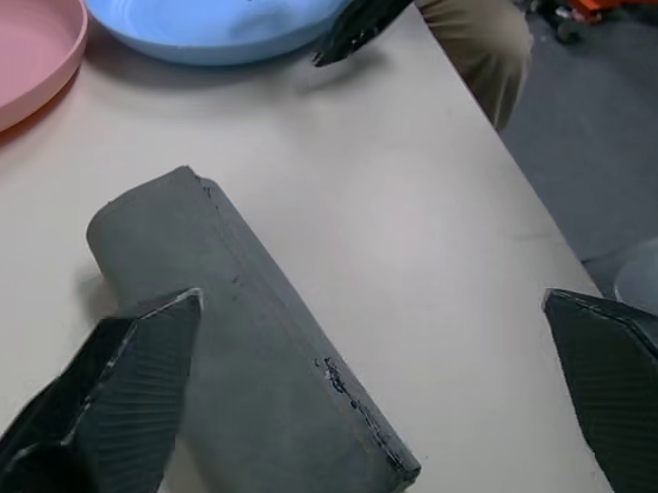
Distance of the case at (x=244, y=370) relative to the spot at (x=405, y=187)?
13.6 cm
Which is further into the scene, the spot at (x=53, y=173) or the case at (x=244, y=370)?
The spot at (x=53, y=173)
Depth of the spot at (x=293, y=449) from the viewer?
13.5 cm
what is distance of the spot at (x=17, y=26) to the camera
32.4 cm
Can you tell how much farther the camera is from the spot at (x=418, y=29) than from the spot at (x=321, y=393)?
19.3 cm
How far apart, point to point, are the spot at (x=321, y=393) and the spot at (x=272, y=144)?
15.9 cm
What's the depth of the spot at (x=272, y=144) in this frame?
26.1 cm
